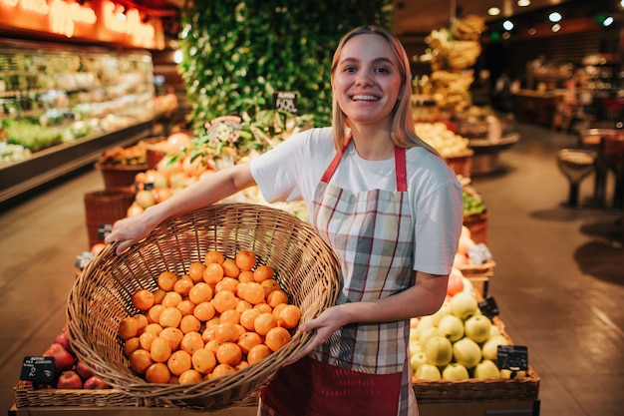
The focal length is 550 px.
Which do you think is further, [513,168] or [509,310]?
[513,168]

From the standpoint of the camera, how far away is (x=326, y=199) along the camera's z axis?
5.18ft

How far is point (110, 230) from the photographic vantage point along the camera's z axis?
3.11 m

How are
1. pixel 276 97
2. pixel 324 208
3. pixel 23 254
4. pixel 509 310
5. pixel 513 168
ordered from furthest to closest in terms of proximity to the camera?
1. pixel 513 168
2. pixel 23 254
3. pixel 509 310
4. pixel 276 97
5. pixel 324 208

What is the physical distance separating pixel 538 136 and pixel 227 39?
488 inches

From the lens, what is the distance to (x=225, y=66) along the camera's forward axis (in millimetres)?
3918

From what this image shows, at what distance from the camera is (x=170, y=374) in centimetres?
167

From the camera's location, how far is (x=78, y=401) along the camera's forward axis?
2285 millimetres

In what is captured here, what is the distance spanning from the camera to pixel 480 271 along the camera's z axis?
347 cm

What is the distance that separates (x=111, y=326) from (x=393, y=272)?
905mm

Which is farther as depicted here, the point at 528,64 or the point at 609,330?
the point at 528,64

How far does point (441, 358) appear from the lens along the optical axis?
2521 mm

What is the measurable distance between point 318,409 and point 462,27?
8650mm

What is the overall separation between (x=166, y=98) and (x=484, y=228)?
1112cm

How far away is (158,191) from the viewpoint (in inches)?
155

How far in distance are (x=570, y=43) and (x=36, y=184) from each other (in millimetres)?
16640

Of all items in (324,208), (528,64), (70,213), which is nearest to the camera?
(324,208)

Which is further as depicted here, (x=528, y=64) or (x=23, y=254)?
(x=528, y=64)

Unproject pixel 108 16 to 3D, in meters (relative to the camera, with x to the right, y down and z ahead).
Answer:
(-3.52, -3.30, 9.48)

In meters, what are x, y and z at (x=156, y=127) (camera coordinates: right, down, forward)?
(-3.75, -1.95, 13.28)

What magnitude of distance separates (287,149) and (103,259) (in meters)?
0.69

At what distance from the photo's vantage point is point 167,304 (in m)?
1.87

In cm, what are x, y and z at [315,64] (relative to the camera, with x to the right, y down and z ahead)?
(2, -100, 381)
